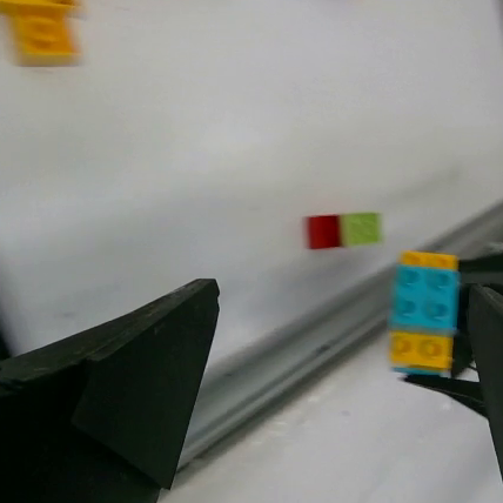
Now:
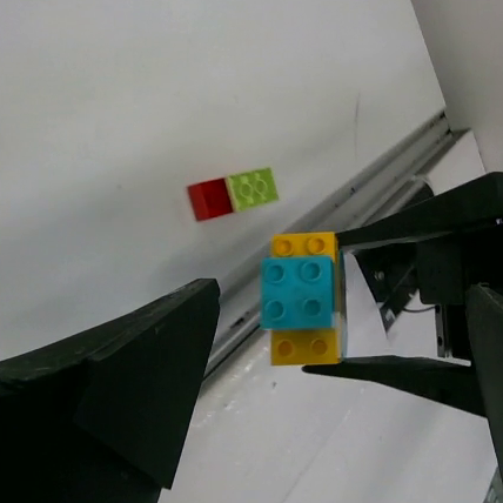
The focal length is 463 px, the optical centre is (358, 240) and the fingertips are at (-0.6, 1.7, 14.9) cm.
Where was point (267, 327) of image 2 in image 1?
[394, 323]
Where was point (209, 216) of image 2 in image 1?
[318, 247]
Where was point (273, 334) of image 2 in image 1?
[395, 332]
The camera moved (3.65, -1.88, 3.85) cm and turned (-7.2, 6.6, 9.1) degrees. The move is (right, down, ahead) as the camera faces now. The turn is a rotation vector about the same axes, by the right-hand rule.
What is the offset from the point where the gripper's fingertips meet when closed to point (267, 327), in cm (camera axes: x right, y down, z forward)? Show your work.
In image 1: (394, 323)
Lens distortion: small
Corrected for the turn = (394, 323) rotated by (7.2, -6.6, -9.1) degrees = (348, 262)
Parallax in x = 348 - 267 = 81 px
Pixels from centre = 348 - 358 = -10 px
Depth = (focal length * move right - pixels from centre * move ahead) / parallax = (463 * 3.65 - (-10) * 3.85) / 81 = (1689.95 - (-38.5)) / 81 = 1728.45 / 81 = 21.3 cm
Right of the camera = (x - centre x) * depth / focal length = (267 - 358) * 21.3 / 463 = -4.2 cm
Down from the camera = (y - centre y) * depth / focal length = (327 - 240) * 21.3 / 463 = 4.0 cm
Offset = (right, down, depth) - fingertips = (-4.2, 4.0, 21.3) - (-0.6, 1.7, 14.9) = (-3.6, 2.3, 6.4) cm
Between the fingers? no
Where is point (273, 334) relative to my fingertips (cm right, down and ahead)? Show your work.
In image 1: (395, 332)
Lens distortion: small
Corrected for the turn = (395, 332) rotated by (7.2, -6.6, -9.1) degrees = (351, 270)
Parallax in x = 351 - 273 = 78 px
Pixels from centre = 351 - 358 = -7 px
Depth = (focal length * move right - pixels from centre * move ahead) / parallax = (463 * 3.65 - (-7) * 3.85) / 78 = (1689.95 - (-26.95)) / 78 = 1716.9 / 78 = 22.0 cm
Right of the camera = (x - centre x) * depth / focal length = (273 - 358) * 22.0 / 463 = -4.0 cm
Down from the camera = (y - centre y) * depth / focal length = (334 - 240) * 22.0 / 463 = 4.5 cm
Offset = (right, down, depth) - fingertips = (-4.0, 4.5, 22.0) - (-0.6, 1.7, 14.9) = (-3.4, 2.8, 7.1) cm
Between the fingers? no
